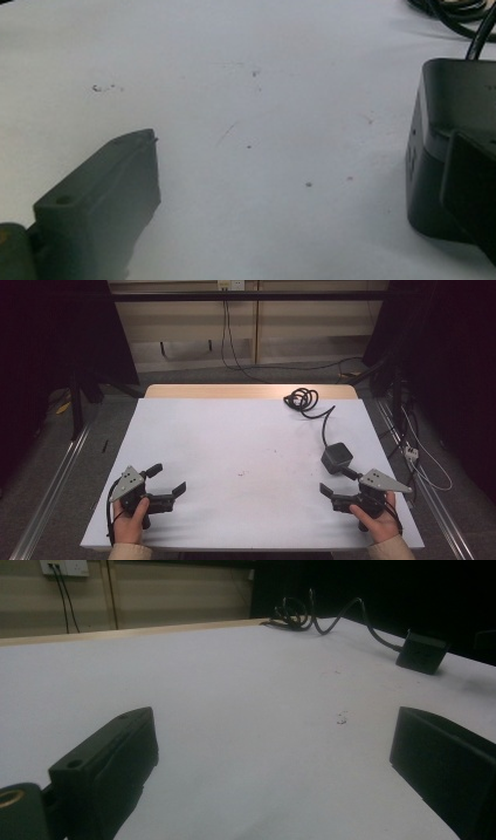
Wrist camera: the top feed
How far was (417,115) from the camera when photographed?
6.00 inches

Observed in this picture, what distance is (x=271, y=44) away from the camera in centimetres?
31.4

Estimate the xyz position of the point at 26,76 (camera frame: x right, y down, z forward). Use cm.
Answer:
(-19.8, -5.8, 32.2)

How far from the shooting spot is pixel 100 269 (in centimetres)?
6.8

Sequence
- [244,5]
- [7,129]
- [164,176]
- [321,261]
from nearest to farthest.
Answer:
[321,261] < [164,176] < [7,129] < [244,5]

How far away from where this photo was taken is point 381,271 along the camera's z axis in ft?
0.46

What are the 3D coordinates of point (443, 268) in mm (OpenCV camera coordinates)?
(79, 52, 138)

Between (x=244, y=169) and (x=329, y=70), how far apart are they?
0.392 feet

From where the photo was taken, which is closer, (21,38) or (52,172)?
(52,172)

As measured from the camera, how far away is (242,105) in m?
0.24

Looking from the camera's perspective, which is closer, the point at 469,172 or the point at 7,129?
the point at 469,172

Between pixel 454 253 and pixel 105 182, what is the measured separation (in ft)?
0.46

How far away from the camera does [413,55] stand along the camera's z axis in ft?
0.88

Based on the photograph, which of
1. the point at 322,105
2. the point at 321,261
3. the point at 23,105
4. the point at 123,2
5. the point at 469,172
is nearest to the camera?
the point at 469,172

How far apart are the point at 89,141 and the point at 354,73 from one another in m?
0.19

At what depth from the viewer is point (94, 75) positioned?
309 mm

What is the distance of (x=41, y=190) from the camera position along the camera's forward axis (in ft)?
0.67

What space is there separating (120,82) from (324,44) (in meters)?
0.18

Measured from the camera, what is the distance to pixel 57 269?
0.07 m

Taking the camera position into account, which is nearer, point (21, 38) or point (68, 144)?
point (68, 144)

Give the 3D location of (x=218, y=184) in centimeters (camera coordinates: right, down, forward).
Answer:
(-1.6, 2.4, 19.1)

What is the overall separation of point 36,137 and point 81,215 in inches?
8.52

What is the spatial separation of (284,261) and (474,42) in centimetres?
16.9
